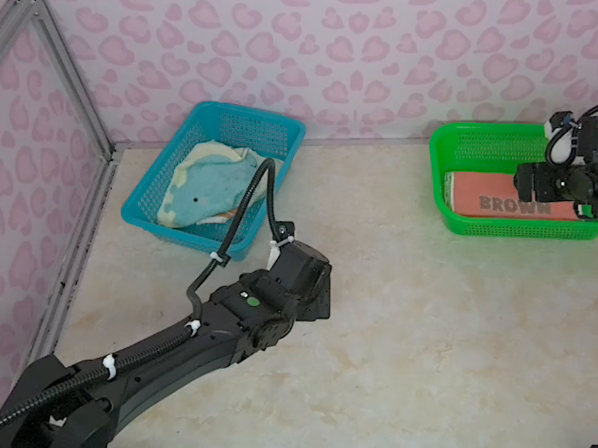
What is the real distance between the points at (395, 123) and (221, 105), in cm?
40.1
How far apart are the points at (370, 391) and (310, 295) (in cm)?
28.3
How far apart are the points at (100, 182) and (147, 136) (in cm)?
15.3
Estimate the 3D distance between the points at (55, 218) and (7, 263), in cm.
16.2
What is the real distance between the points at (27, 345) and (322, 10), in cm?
83.9
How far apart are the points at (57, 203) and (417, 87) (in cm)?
79.7
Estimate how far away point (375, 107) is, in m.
1.190
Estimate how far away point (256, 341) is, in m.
0.605
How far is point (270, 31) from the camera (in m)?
1.048
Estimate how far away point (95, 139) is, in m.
1.219
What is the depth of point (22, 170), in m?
0.964
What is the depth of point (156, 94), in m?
1.166
